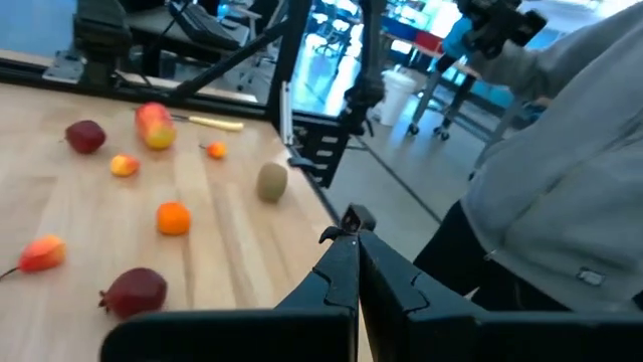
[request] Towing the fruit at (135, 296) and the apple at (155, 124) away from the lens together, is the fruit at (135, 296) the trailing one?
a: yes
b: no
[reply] a: yes
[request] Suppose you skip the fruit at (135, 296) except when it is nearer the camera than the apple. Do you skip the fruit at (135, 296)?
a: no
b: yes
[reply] a: no
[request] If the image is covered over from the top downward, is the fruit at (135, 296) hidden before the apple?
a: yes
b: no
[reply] b: no
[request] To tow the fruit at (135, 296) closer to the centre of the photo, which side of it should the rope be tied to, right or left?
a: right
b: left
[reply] a: right
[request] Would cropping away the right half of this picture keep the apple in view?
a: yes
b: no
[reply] a: yes
